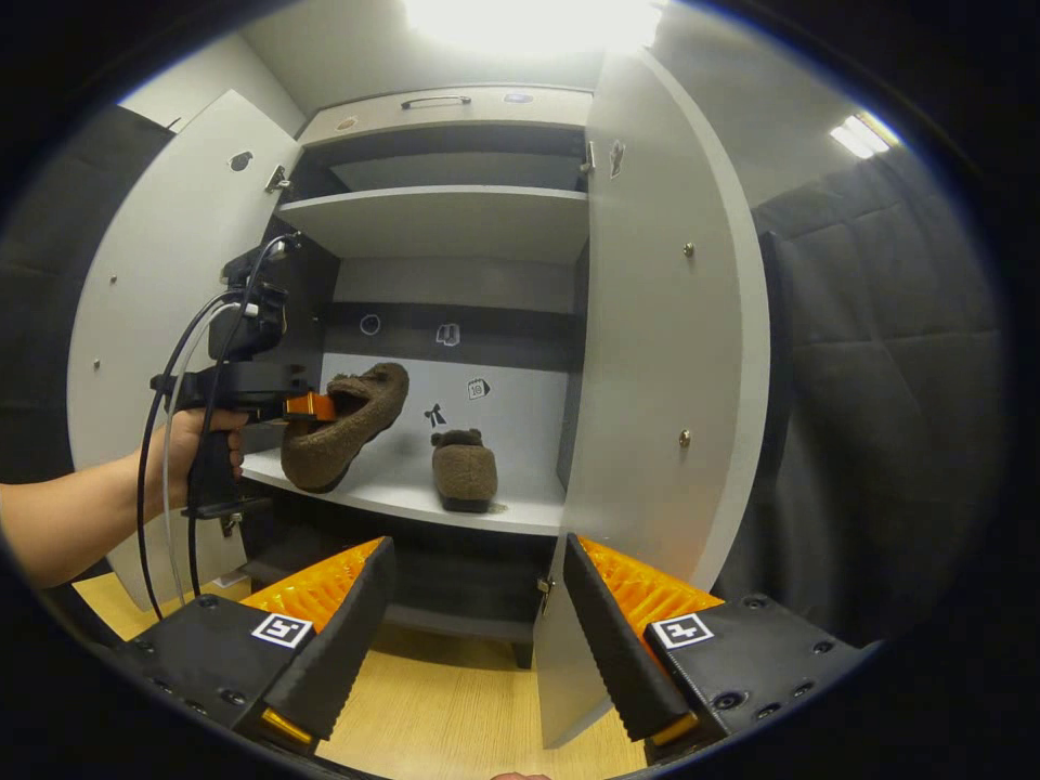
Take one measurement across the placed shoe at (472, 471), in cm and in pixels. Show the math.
Physical size: about 7.6 cm
Edge pixels: (432, 471), (496, 471)
Size in the image = 496 - 432 = 64 px
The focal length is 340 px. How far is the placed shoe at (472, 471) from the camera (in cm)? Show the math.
Depth = focal length * physical size / size in the image = 340 * 7.6 / 64 = 40.4 cm
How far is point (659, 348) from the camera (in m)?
0.164
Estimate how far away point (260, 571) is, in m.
0.389
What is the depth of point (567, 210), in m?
0.405
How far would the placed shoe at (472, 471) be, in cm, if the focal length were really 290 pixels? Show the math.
Depth = focal length * physical size / size in the image = 290 * 7.6 / 64 = 34.4 cm
